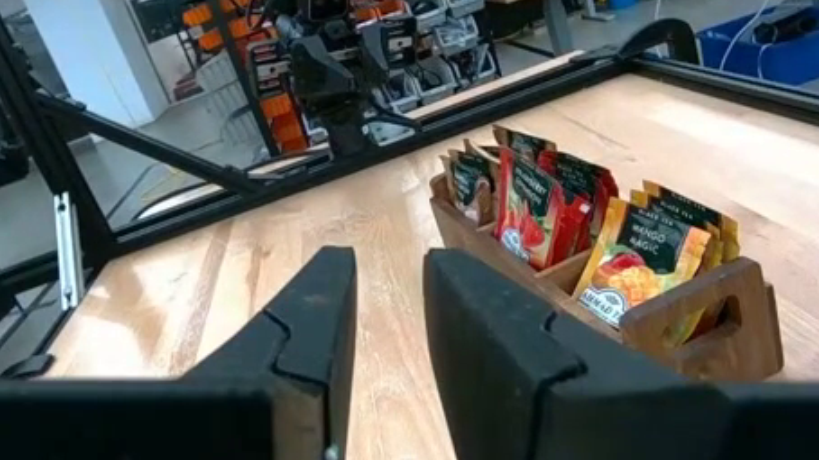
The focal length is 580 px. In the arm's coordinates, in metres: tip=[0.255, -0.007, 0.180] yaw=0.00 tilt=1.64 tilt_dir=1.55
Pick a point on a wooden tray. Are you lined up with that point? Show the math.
Wooden tray: at (731, 354)
Spot straight below the gripper: below the picture
Error right in the picture ~ 0.123 m
Error up in the picture ~ 0.130 m
Picture right, in the arm's axes = (cos(yaw), sin(yaw)) = (cos(0.00), sin(0.00)) = (1.000, 0.000)
Picture up, in the arm's axes = (-sin(yaw), cos(yaw)) = (0.000, 1.000)
Move = error right * picture right + error up * picture up = 0.123 * (1.000, 0.000) + 0.130 * (0.000, 1.000) = (0.123, 0.130) m
Target = tip + move = (0.255, -0.007) + (0.123, 0.130) = (0.378, 0.123) m
Distance to move = sqrt(0.123**2 + 0.130**2) = 0.179 m
Lined up (within 0.02 m)? 0.179 >= 0.02, so no
